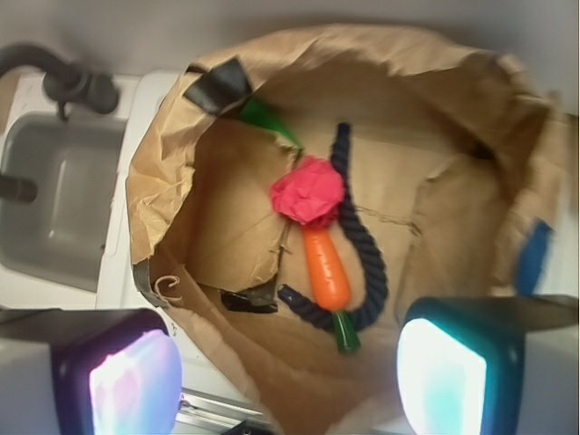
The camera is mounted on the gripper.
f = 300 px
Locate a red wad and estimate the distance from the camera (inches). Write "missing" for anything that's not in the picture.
x=309, y=192, 8 inches
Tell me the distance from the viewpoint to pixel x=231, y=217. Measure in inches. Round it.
About 10 inches.
